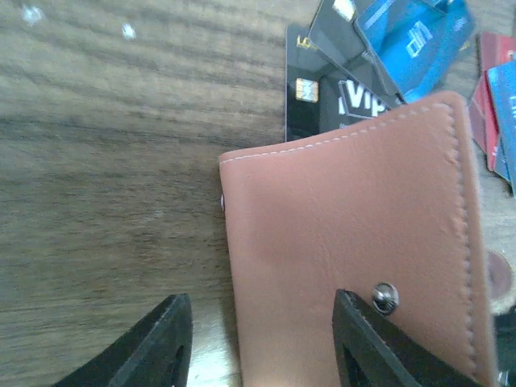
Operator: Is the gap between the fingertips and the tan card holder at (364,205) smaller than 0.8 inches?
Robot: No.
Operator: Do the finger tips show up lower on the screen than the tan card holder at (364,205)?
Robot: Yes.
